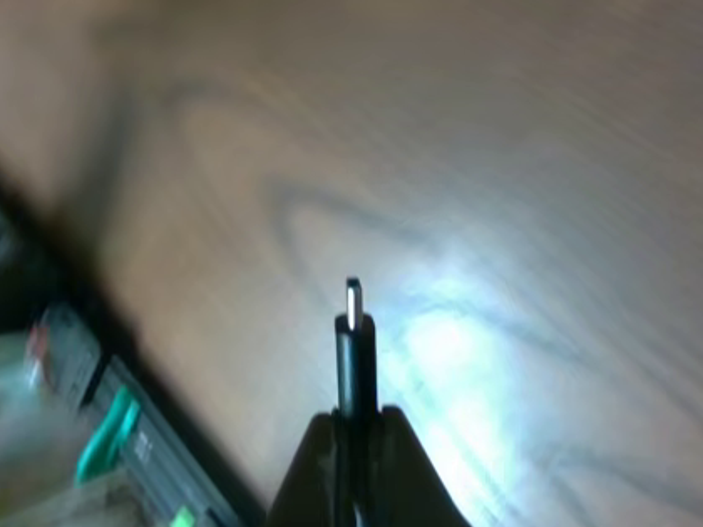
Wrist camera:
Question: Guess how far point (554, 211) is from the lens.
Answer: I'd estimate 0.23 m.

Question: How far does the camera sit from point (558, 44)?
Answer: Approximately 0.22 m.

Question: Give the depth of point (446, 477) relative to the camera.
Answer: I'd say 0.27 m.

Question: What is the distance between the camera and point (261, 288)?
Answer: Estimated at 0.32 m.

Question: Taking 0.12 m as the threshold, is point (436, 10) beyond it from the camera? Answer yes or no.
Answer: yes

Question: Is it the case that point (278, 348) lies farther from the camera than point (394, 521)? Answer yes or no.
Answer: yes

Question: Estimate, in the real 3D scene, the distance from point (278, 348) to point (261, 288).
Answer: My estimate is 0.04 m.

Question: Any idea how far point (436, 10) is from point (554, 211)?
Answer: Best guess: 0.11 m.

